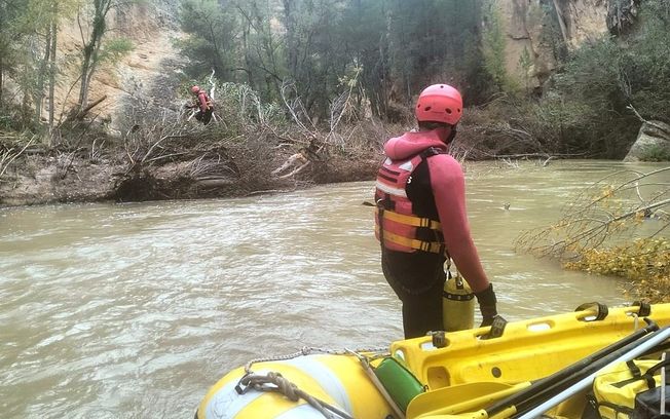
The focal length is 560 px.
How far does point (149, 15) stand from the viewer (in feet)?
113

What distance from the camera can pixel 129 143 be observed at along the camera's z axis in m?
12.5

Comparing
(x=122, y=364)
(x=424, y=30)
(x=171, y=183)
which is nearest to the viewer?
(x=122, y=364)

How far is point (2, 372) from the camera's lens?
363 cm

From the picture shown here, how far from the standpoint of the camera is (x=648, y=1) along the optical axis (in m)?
19.0

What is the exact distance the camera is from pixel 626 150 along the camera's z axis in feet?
62.7

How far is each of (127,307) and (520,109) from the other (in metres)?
22.0

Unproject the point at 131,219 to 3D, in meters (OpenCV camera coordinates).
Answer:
(-3.64, 0.17, 10.05)

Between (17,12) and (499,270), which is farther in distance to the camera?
(17,12)

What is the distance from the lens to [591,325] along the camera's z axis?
222 centimetres

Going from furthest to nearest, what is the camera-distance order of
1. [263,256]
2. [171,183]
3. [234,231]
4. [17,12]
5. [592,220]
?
[17,12] > [171,183] > [234,231] > [263,256] > [592,220]

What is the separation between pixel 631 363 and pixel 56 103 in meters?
26.0

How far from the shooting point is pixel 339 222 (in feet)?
29.6

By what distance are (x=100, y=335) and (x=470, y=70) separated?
26.0 metres

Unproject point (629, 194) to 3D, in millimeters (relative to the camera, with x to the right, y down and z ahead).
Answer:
(5069, -257, 9711)

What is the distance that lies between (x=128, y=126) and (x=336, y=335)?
39.0 feet

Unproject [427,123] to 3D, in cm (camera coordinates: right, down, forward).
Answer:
(42, -38, 253)

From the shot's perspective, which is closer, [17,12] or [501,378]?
[501,378]

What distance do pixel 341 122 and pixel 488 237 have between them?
11.1 m

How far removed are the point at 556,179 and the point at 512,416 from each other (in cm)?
1317

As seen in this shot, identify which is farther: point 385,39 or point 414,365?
point 385,39

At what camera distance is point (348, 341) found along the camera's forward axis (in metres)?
4.06

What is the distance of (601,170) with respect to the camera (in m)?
15.3
